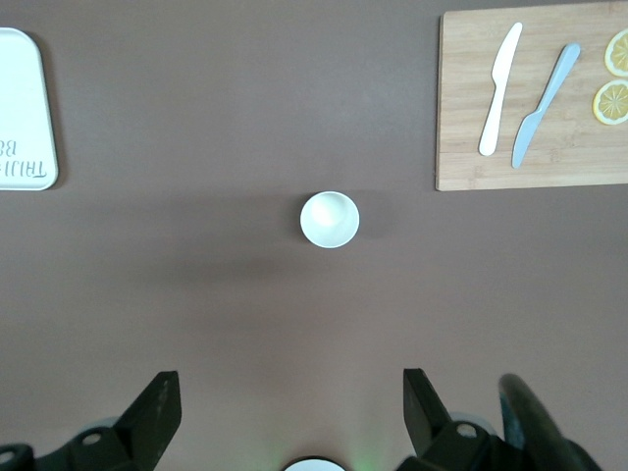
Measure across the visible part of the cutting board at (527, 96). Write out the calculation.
True size: about 21.7 cm
Edge pixels: (439, 96), (594, 96)
Size in pixels = 594 - 439 = 155 px
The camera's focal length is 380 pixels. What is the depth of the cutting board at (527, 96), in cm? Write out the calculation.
Distance from the camera = focal length * true size / size in pixels = 380 * 21.7 / 155 = 53.2 cm
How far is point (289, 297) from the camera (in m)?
0.612
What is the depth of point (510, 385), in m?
0.118
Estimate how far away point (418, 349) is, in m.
0.633
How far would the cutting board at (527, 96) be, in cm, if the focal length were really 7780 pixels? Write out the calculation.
Distance from the camera = focal length * true size / size in pixels = 7780 * 21.7 / 155 = 1089.2 cm
